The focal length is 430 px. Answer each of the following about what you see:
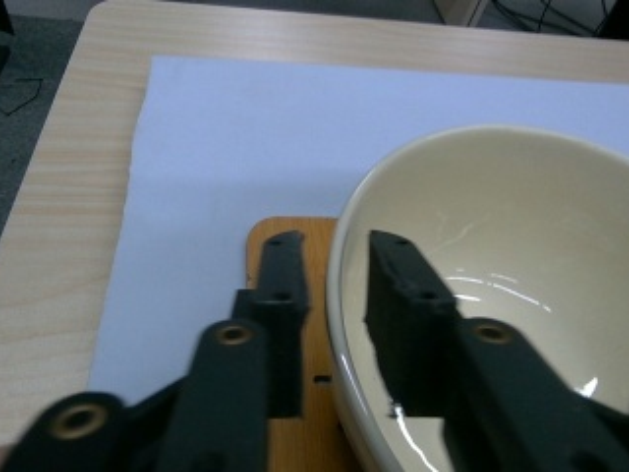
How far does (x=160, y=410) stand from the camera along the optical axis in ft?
0.21

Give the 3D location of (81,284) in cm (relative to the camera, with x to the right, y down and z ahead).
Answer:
(-9.6, 2.0, 17.2)

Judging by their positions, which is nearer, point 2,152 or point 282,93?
point 282,93

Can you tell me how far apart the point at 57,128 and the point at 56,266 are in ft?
0.28

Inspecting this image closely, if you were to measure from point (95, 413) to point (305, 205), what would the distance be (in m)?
0.14

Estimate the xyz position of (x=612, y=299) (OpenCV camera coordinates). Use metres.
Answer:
(0.097, 0.021, 0.141)

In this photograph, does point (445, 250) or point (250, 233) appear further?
point (250, 233)

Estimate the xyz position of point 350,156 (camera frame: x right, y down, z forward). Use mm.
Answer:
(18, -39, 213)

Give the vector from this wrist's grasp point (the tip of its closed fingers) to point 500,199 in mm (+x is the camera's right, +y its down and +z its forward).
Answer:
(55, -20, 27)

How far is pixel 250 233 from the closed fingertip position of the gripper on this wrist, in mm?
67

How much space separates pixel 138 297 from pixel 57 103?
5.78 inches

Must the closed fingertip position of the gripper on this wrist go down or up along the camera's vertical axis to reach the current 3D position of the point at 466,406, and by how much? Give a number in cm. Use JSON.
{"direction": "down", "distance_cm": 1.8}

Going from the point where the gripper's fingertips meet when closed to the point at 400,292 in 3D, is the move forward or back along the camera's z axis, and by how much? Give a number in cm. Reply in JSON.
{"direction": "back", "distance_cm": 3.7}

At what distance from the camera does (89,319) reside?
6.45 inches

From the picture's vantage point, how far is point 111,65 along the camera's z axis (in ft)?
0.84

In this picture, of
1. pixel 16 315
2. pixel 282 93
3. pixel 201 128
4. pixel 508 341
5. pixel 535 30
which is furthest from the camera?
pixel 535 30

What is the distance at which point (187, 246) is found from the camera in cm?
16.9

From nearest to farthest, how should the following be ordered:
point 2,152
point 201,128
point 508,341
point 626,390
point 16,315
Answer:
point 508,341 → point 626,390 → point 16,315 → point 201,128 → point 2,152

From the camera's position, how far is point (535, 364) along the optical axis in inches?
2.45

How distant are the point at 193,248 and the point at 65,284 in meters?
0.06

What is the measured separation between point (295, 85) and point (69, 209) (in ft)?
0.44

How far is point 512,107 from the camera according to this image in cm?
25.8

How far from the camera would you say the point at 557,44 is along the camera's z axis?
0.35 meters

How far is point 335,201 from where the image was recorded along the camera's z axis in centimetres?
19.4

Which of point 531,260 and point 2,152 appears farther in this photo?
point 2,152

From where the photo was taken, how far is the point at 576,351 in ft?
0.48

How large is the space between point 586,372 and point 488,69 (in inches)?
9.49
